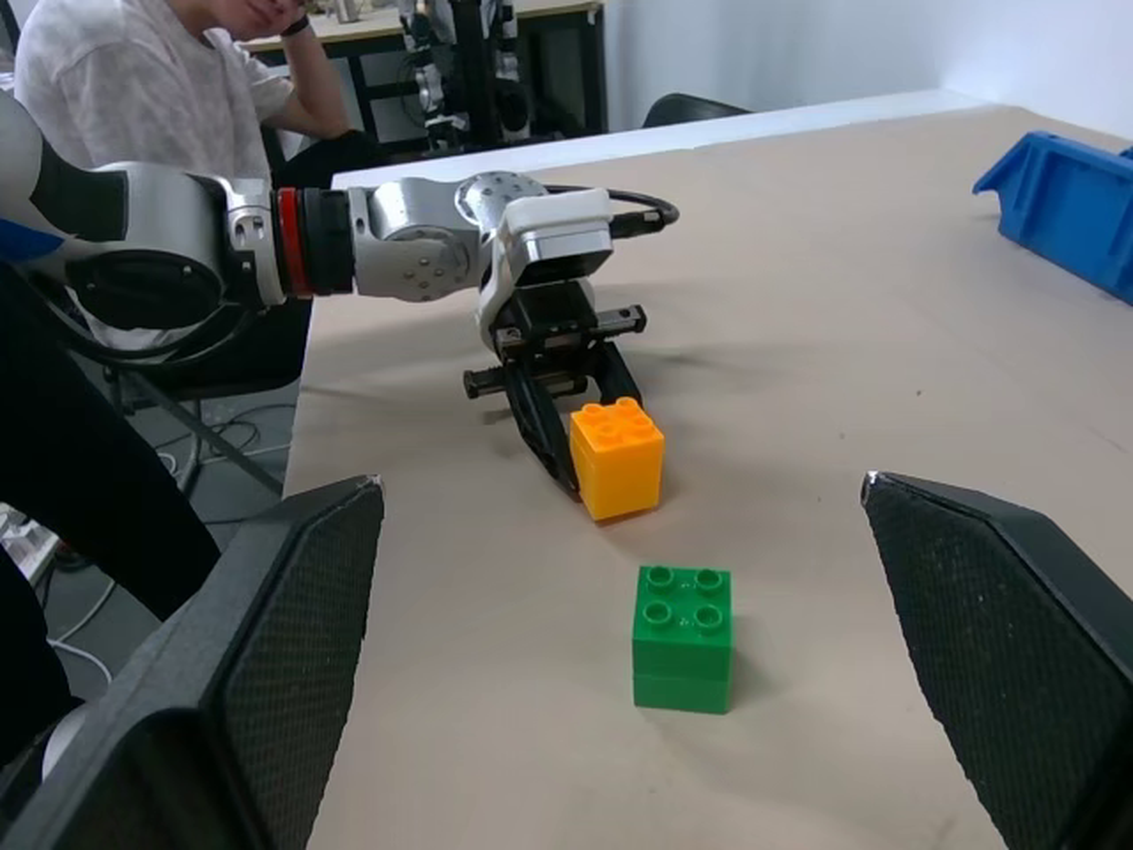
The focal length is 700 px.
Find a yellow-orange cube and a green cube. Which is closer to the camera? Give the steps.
Yellow-orange cube: pixel (618, 457), depth ≈ 28.6 cm
Green cube: pixel (682, 636), depth ≈ 21.6 cm
Comparison: 21.6 < 28.6
Closer to the camera: green cube
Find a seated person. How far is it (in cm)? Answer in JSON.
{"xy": [160, 87], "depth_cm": 86.1}
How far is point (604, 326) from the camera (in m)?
0.349
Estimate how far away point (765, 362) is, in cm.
39.5
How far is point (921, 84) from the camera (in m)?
0.857
